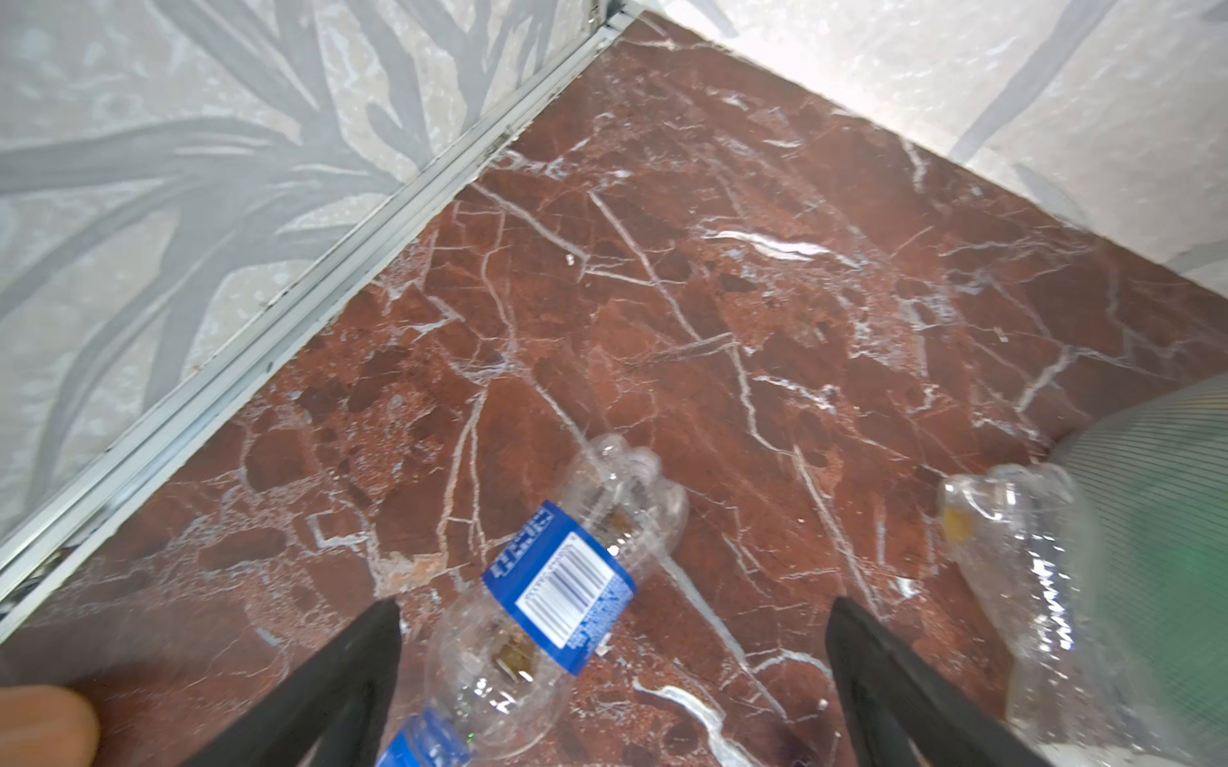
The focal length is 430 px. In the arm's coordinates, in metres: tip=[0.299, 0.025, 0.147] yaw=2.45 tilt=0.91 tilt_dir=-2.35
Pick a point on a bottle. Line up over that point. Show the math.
Bottle: pixel (558, 592)
Where the gripper would land: (583, 616)
Error right in the image ~ -0.010 m
Error up in the image ~ 0.009 m
Image right, in the arm's axes = (cos(yaw), sin(yaw)) = (cos(2.45), sin(2.45)) = (-0.770, 0.638)
Image up, in the arm's axes = (-sin(yaw), cos(yaw)) = (-0.638, -0.770)
Move = error right * image right + error up * image up = -0.010 * (-0.770, 0.638) + 0.009 * (-0.638, -0.770) = (0.002, -0.013) m
Target = tip + move = (0.299, 0.025) + (0.002, -0.013) = (0.301, 0.012) m
Distance to move = sqrt(0.002**2 + (-0.013)**2) = 0.013 m
Lined up before moving (within 0.02 m)? 0.013 < 0.02, so yes
